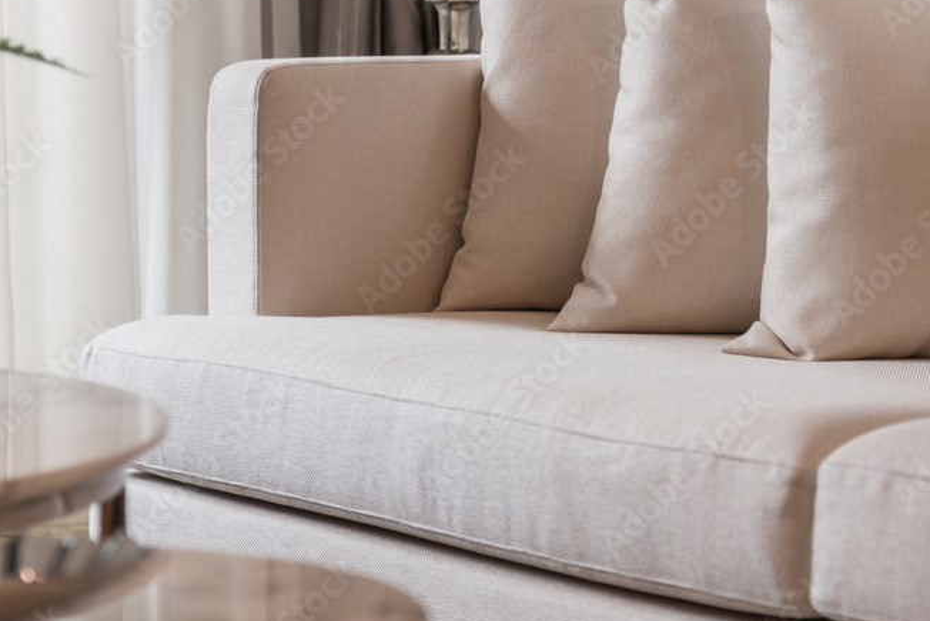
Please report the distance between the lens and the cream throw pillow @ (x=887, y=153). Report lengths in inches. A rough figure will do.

98 inches

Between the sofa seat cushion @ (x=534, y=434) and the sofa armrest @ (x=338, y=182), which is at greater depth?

The sofa armrest

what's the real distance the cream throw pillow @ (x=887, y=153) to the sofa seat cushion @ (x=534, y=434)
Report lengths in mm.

508 millimetres

